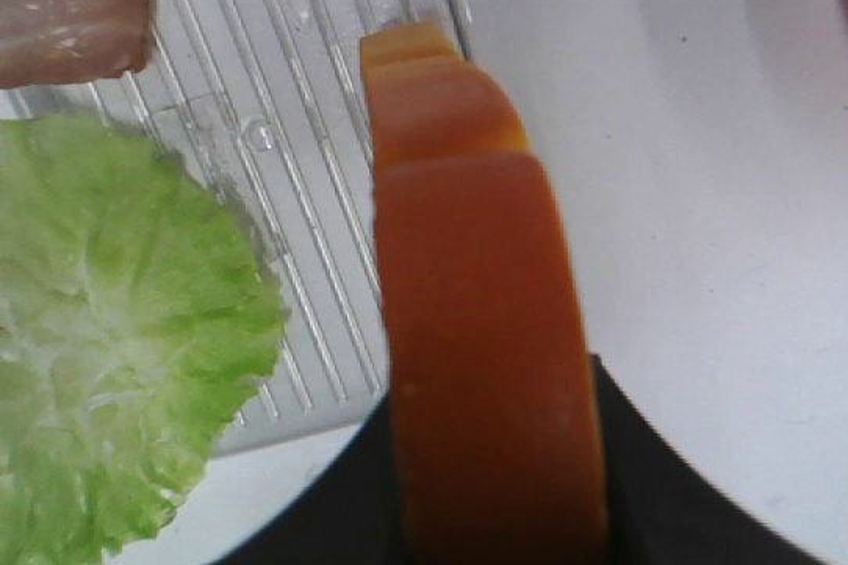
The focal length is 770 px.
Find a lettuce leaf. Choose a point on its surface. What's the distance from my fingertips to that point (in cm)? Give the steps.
Where the fingertips would meet: pixel (497, 410), depth ~ 12.1 cm
Lettuce leaf: pixel (144, 315), depth ~ 21.6 cm
Forward = object depth - fingertip depth = 21.6 - 12.1 = 9.5 cm
Right of the fingertips ~ -9.8 cm
Down from the fingertips ~ -0.2 cm
Distance = sqrt(forward**2 + right**2 + down**2) = sqrt(9.5**2 + (-9.8)**2 + (-0.2)**2) = 13.7 cm
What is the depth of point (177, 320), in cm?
21.9
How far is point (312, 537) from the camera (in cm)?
7.1
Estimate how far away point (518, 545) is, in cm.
7.1
